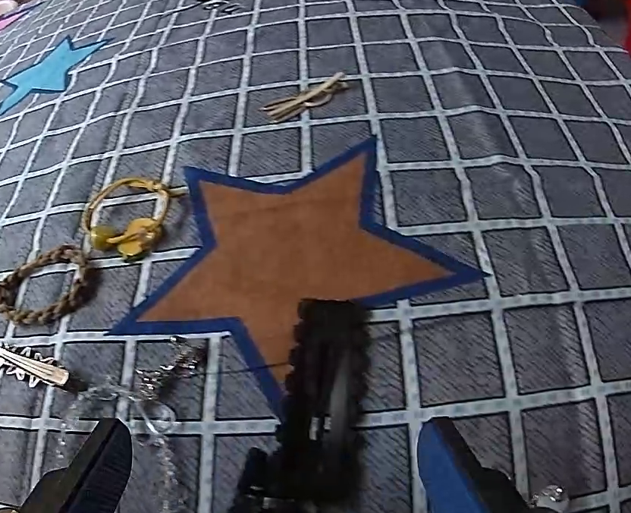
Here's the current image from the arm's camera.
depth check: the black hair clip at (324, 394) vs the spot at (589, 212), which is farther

The spot at (589, 212)

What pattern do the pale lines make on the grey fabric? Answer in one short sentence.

The pale lines form a grid of squares across the fabric.

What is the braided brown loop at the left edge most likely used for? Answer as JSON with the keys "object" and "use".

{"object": "braided brown loop", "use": "worn around the wrist as a bracelet"}

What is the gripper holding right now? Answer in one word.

Nothing

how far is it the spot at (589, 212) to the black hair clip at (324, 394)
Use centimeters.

16.0 centimeters

